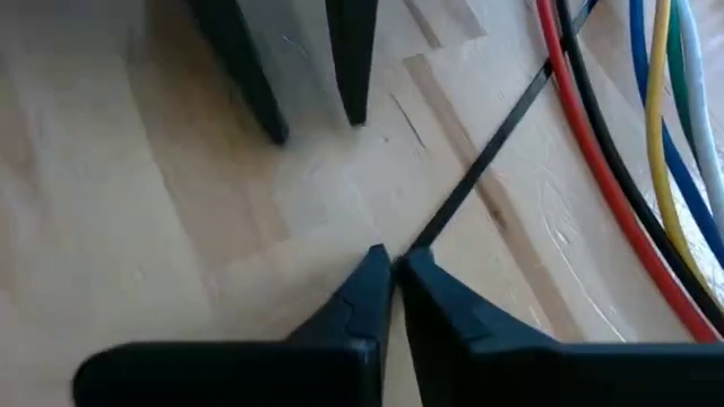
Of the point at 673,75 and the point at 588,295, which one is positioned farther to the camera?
the point at 673,75

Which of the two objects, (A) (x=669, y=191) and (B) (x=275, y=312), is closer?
(B) (x=275, y=312)

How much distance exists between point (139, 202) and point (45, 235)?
0.069 feet

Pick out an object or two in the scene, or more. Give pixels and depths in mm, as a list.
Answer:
- black ziptie [487, 158]: 117 mm

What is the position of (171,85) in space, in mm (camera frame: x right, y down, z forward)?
(-53, -34, 102)

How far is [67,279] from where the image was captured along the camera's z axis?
0.274 ft

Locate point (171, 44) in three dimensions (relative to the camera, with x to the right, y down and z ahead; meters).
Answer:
(-0.055, -0.047, 0.106)

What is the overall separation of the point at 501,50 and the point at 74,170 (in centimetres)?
13.8

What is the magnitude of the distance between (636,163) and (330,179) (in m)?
0.11

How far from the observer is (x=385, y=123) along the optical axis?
0.11 metres

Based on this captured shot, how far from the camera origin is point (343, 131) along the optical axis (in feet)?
0.36

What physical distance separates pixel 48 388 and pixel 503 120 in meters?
0.14

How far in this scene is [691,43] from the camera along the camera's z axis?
14.2 cm

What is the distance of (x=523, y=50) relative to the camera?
134 millimetres

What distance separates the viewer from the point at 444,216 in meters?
0.11

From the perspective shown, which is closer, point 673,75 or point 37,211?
point 37,211

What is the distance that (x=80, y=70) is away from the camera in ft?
0.32

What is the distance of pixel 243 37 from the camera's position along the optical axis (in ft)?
0.30
